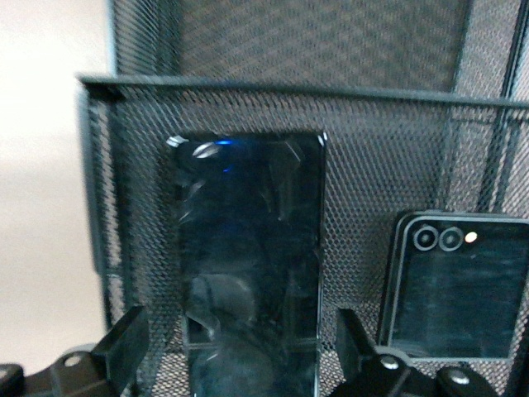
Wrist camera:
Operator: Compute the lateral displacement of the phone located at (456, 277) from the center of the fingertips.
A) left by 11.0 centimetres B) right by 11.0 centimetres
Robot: B
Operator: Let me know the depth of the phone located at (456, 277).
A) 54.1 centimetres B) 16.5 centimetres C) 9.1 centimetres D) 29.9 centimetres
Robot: B
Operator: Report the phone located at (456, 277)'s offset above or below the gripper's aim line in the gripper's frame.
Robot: up by 1.9 centimetres
